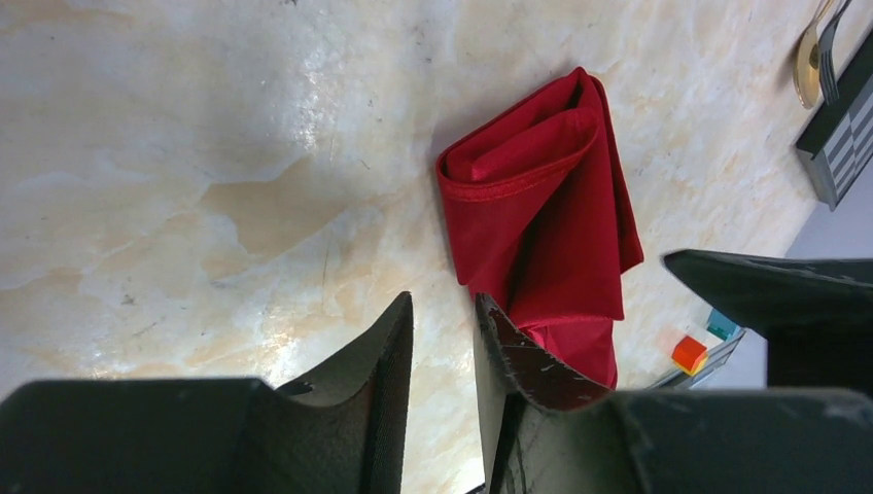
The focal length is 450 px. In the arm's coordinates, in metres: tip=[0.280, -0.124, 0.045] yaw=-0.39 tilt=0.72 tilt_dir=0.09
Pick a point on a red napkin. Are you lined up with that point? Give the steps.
Red napkin: at (544, 241)
Where the gripper would land if lowered straight down: (391, 260)
Offset right in the picture ≈ 0.053 m
Offset up in the picture ≈ 0.003 m
Picture right, in the arm's axes = (cos(yaw), sin(yaw)) = (cos(-0.39), sin(-0.39)) = (0.925, -0.380)
Picture up, in the arm's axes = (-sin(yaw), cos(yaw)) = (0.380, 0.925)
Move = offset right × picture right + offset up × picture up = 0.053 × (0.925, -0.380) + 0.003 × (0.380, 0.925) = (0.050, -0.017) m
Goal = tip + move = (0.280, -0.124) + (0.050, -0.017) = (0.330, -0.141) m
Distance to move = √(0.050² + (-0.017)²) = 0.053 m
Lined up (within 0.02 m)? 0.053 ≥ 0.02, so no
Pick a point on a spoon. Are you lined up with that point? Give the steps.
Spoon: at (807, 48)
Where the gripper would land if lowered straight down: (391, 260)
Offset right in the picture ≈ 0.339 m
Offset up in the picture ≈ 0.049 m
Picture right, in the arm's axes = (cos(yaw), sin(yaw)) = (cos(-0.39), sin(-0.39)) = (0.925, -0.380)
Picture up, in the arm's axes = (-sin(yaw), cos(yaw)) = (0.380, 0.925)
Move = offset right × picture right + offset up × picture up = 0.339 × (0.925, -0.380) + 0.049 × (0.380, 0.925) = (0.332, -0.083) m
Goal = tip + move = (0.280, -0.124) + (0.332, -0.083) = (0.612, -0.207) m
Distance to move = √(0.332² + (-0.083)²) = 0.342 m
Lined up (within 0.02 m)? 0.342 ≥ 0.02, so no
